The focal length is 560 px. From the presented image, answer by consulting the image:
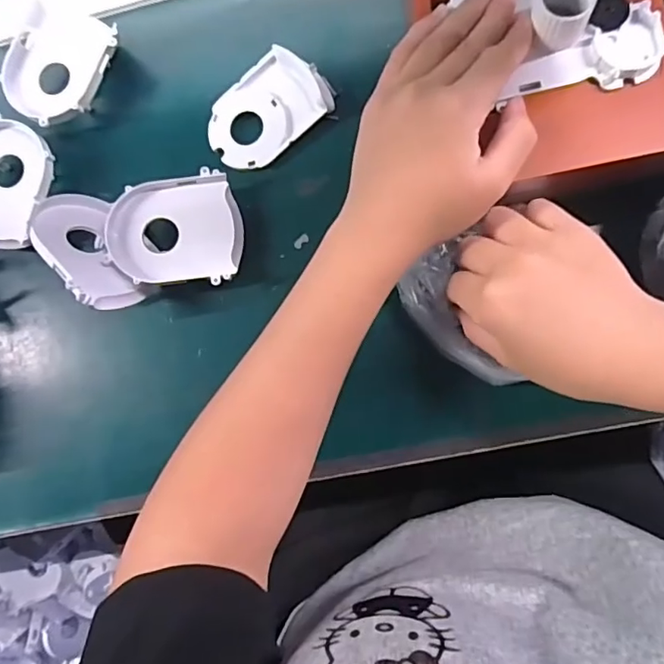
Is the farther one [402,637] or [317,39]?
[317,39]

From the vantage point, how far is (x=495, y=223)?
0.29 meters

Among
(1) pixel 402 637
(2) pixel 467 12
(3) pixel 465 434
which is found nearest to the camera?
(1) pixel 402 637

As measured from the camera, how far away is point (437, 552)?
37.1cm

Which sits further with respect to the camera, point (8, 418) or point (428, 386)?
point (8, 418)

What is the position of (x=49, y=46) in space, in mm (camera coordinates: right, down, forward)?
(-193, -195, 380)

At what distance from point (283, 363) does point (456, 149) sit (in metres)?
0.14

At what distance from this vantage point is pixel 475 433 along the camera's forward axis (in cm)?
33.8

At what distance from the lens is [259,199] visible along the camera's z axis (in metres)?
0.37

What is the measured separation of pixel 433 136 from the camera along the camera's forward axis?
0.26 metres

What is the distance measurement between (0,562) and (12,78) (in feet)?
1.57

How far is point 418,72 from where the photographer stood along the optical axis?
0.889ft

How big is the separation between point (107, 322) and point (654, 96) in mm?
348

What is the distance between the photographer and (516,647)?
0.27 metres

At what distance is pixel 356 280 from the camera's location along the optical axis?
277 millimetres

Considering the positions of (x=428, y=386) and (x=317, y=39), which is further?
(x=317, y=39)

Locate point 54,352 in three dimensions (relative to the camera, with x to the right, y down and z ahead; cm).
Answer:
(-19.1, 1.4, 38.4)

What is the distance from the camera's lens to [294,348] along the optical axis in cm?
29.2

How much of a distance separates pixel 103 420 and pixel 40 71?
243mm

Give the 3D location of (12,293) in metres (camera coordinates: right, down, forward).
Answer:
(-0.229, -0.027, 0.399)

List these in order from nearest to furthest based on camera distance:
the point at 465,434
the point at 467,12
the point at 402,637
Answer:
1. the point at 402,637
2. the point at 467,12
3. the point at 465,434

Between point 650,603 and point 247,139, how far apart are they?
0.34 metres

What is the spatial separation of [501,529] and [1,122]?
1.401ft
